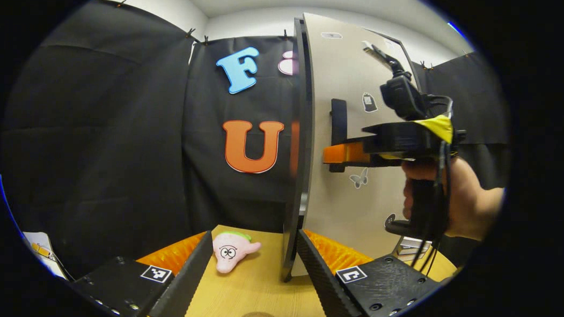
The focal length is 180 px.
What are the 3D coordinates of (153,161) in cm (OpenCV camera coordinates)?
(-61.2, 1.8, 65.5)

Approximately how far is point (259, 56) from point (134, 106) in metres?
0.81

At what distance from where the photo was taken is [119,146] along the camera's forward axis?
1.575 feet

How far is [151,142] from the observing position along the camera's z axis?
25.39 inches

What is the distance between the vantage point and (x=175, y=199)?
2.530 feet

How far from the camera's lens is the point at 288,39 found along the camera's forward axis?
92.2 cm

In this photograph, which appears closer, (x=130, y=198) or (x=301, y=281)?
(x=301, y=281)

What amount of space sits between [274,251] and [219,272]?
0.25 metres

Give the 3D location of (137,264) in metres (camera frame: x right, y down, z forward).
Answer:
(-0.080, 0.071, 0.053)

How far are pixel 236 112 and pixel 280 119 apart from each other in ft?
0.82

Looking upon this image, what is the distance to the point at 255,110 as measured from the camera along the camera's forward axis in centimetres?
88.6

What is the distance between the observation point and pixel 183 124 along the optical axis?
84.8cm

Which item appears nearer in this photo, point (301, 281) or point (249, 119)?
point (301, 281)

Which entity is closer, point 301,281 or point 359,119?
point 359,119

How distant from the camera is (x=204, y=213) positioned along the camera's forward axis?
0.89 m

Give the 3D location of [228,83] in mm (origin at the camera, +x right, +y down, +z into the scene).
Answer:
(-310, -513, 907)

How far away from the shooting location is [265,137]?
33.91 inches

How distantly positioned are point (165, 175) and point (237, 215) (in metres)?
0.47

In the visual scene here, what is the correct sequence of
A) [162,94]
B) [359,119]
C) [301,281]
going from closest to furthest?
[359,119] < [301,281] < [162,94]

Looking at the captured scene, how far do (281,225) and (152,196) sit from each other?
0.70 m

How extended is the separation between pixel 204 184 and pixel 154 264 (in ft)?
2.95

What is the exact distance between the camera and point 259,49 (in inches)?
36.33

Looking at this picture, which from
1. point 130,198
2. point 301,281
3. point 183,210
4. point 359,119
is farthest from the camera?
point 183,210
